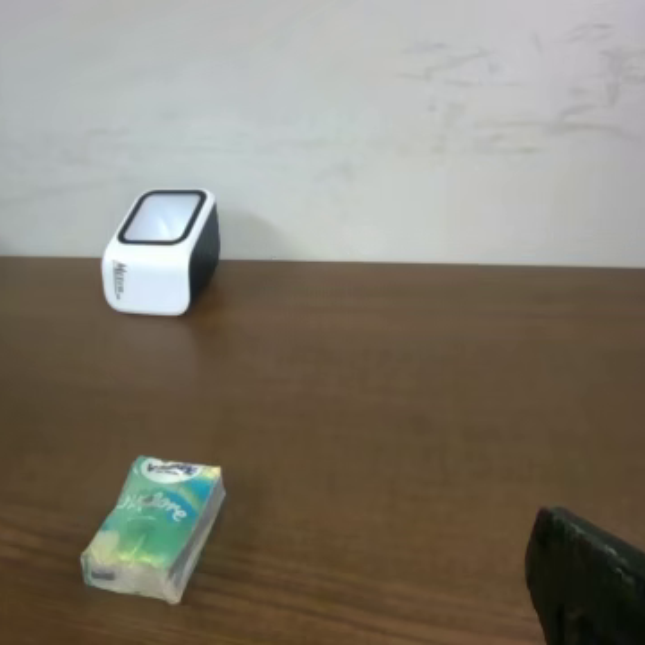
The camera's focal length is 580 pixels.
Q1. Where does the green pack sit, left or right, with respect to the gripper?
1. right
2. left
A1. 2.

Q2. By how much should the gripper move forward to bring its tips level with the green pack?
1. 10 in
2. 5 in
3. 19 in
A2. 2.

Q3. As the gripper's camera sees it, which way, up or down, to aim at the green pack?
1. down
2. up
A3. 1.

